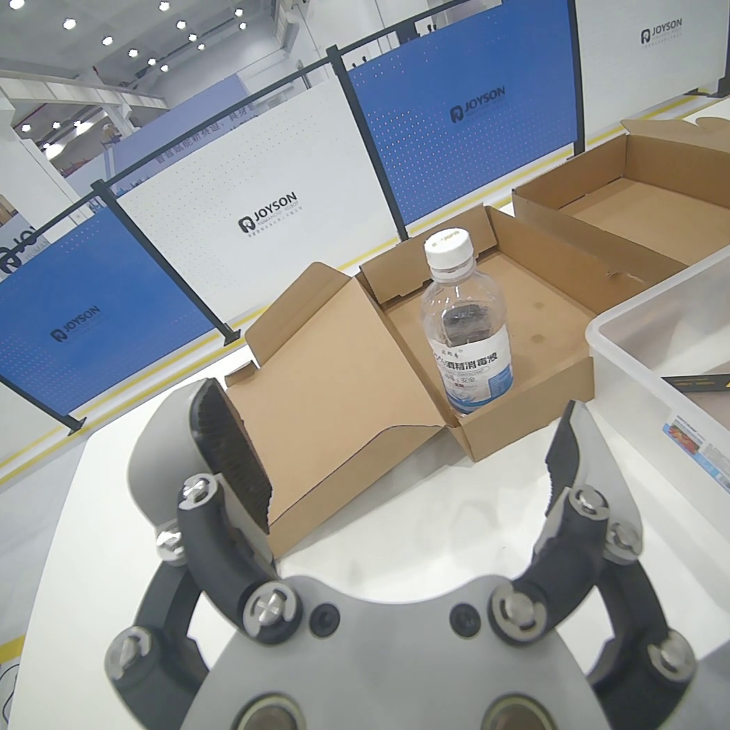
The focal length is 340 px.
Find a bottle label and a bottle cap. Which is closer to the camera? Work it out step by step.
Bottle label: pixel (477, 373), depth ≈ 26.8 cm
Bottle cap: pixel (449, 249), depth ≈ 21.0 cm
Compare the depths: 21.0 < 26.8
Closer: bottle cap
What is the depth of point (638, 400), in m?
0.226
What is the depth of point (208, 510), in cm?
7.9
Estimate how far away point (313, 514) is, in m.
0.287
